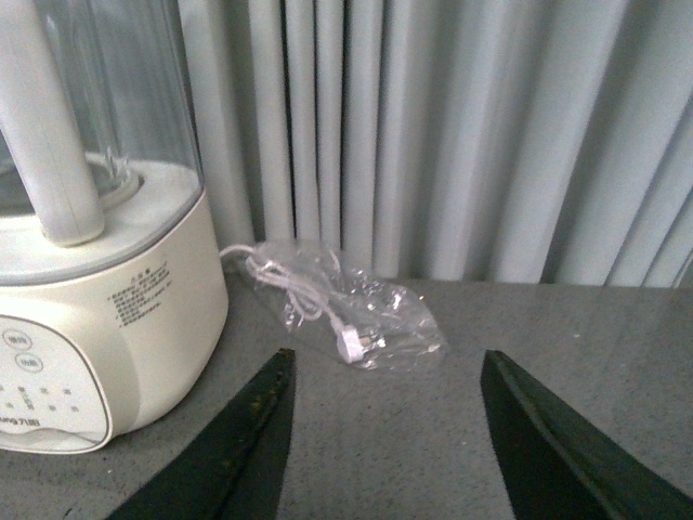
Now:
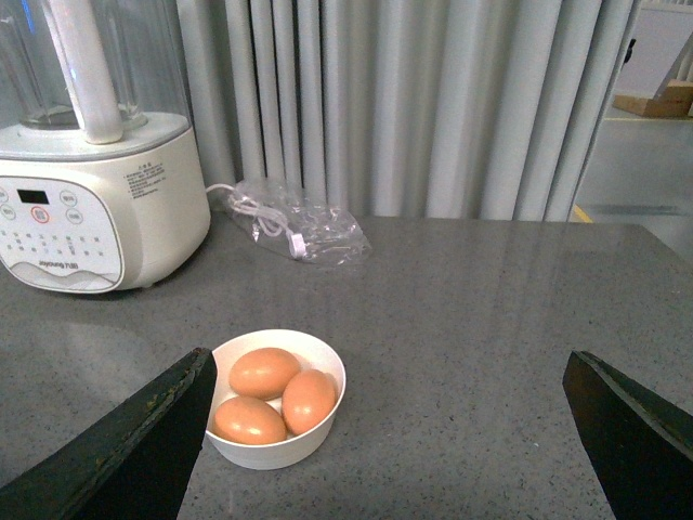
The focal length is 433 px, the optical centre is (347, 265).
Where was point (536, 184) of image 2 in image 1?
[641, 243]
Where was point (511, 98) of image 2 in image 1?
[625, 137]
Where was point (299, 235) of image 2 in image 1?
[353, 332]
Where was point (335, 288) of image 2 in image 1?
[411, 419]
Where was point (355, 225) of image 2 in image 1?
[427, 316]
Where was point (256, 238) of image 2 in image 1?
[288, 325]
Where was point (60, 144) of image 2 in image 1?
[2, 247]
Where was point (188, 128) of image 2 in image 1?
[201, 193]
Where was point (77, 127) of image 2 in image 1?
[29, 211]
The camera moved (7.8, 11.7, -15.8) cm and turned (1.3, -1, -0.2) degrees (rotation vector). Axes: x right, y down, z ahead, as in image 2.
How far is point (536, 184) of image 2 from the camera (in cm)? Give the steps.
Match in image 1: (641, 243)
Lens distortion: small
Without the rotation = (641, 243) rotated by (-1.3, 1, 0.2) degrees = (652, 254)
Parallax in x = 652 - 536 = 116 px
Pixels from centre = 652 - 347 = 305 px
Depth = (focal length × move right - pixels from centre × move ahead) / parallax = (433 × 7.8 - 305 × (-15.8)) / 116 = (3377.4 - (-4819)) / 116 = 8196.4 / 116 = 70.7 cm
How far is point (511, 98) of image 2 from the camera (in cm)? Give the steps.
Match in image 1: (625, 137)
Lens distortion: small
Without the rotation = (625, 137) rotated by (-1.3, 1, 0.2) degrees = (634, 147)
Parallax in x = 634 - 511 = 123 px
Pixels from centre = 634 - 347 = 287 px
Depth = (focal length × move right - pixels from centre × move ahead) / parallax = (433 × 7.8 - 287 × (-15.8)) / 123 = (3377.4 - (-4534.6)) / 123 = 7912 / 123 = 64.3 cm
